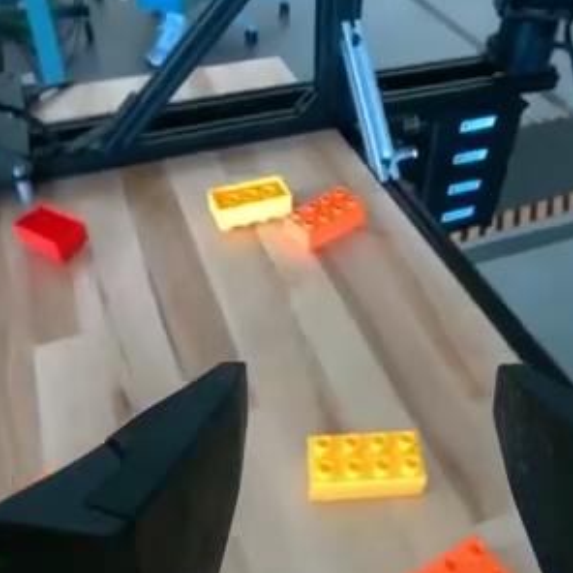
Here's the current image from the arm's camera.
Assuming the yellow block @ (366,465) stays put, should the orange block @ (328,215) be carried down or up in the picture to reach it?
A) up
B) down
B)
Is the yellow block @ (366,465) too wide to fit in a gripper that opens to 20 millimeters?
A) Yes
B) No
A)
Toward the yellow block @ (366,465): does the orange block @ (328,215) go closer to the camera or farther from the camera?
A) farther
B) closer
B)
